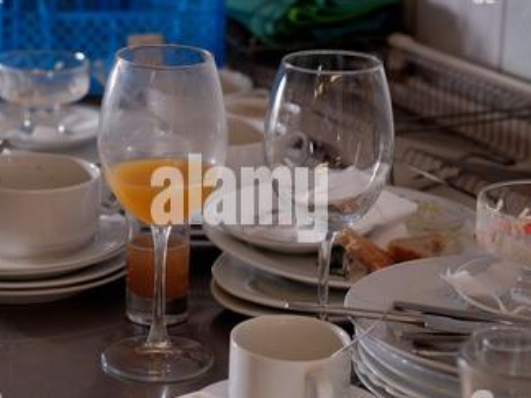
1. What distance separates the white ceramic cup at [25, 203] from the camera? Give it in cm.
About 141.5 centimeters.
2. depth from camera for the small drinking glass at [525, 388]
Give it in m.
About 1.090 meters.
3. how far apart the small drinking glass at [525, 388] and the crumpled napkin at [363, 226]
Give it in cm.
About 40.9 centimeters.
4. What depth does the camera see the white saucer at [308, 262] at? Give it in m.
About 1.449 meters.
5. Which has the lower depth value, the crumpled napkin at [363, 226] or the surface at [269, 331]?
The surface at [269, 331].
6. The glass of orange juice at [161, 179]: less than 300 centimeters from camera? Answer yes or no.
Yes.
